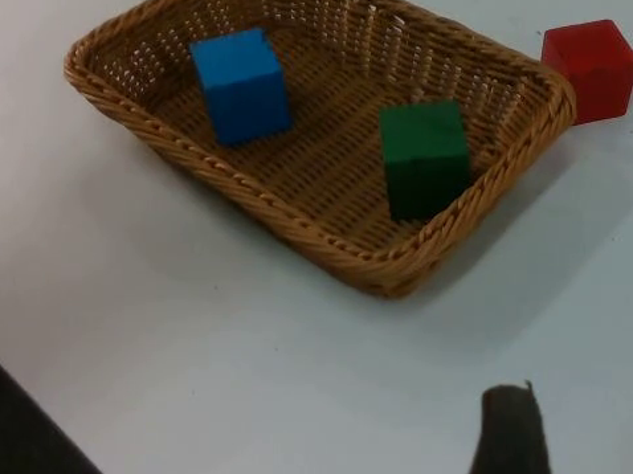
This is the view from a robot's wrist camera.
Measure the width of the blue cube seen at (239, 84) from the image. Tell me briefly.
2.0 inches, roughly.

Who is nearer to the camera, the red cube seen at (592, 68) or the green cube seen at (424, 156)? Tell me briefly.
Going with the green cube.

How far away from the viewer does the blue cube seen at (239, 84) sit? Answer in a sentence.
It's roughly 20.0 inches from the lens.

